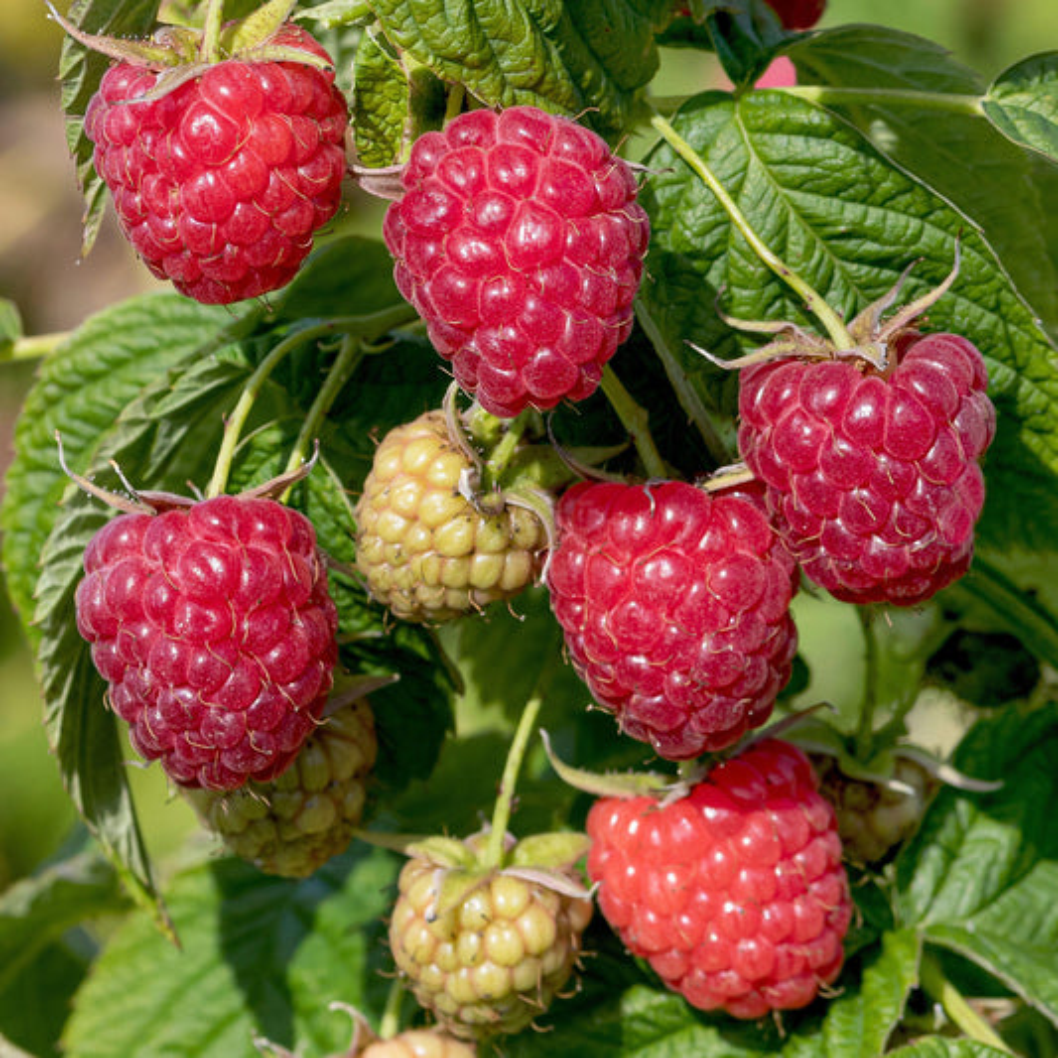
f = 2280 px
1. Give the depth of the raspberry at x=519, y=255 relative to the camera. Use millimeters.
Approximately 179 millimeters.
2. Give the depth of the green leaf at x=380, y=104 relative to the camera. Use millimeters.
Approximately 190 millimeters.
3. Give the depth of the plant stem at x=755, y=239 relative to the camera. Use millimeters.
Approximately 199 millimeters.
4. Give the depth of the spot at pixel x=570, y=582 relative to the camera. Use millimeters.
Approximately 194 millimeters.
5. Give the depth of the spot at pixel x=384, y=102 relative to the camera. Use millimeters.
Approximately 190 millimeters.
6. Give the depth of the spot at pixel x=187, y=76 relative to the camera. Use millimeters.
Approximately 186 millimeters.
